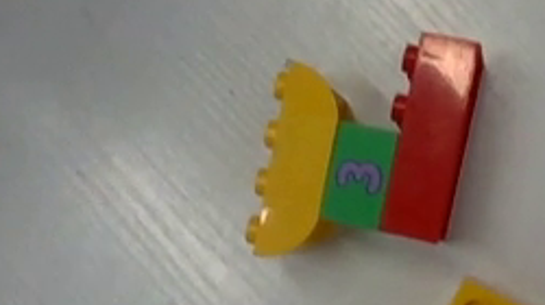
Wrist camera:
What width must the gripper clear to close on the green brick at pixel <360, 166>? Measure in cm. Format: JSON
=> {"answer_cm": 1.9}
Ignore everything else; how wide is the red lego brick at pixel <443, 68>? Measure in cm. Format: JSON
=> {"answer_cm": 2.0}
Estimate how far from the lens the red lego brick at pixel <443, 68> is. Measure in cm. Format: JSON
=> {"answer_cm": 26.5}
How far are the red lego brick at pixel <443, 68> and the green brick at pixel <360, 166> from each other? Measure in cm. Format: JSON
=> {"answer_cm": 4.0}
